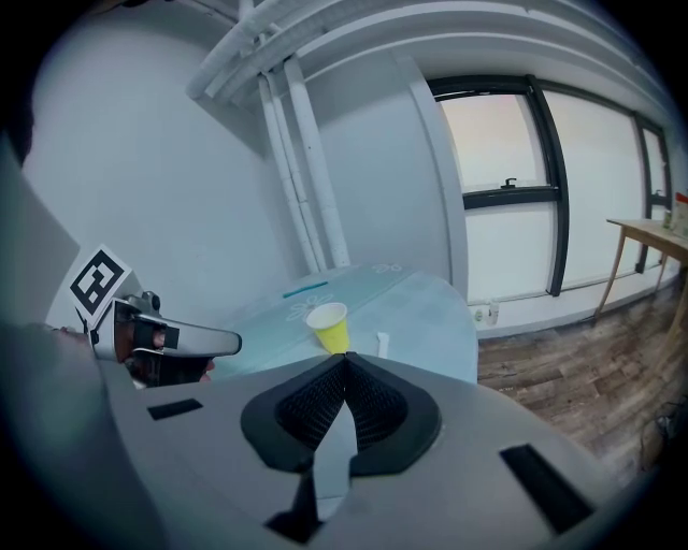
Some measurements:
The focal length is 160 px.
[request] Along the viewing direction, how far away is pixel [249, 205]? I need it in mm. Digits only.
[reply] 883
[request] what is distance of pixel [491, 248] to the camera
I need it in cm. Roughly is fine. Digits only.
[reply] 92
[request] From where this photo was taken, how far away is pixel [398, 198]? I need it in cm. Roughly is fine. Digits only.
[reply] 80
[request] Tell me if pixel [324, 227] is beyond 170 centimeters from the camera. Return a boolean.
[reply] False
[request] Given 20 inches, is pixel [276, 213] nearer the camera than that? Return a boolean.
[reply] False
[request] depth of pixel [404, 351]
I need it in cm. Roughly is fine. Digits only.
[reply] 25
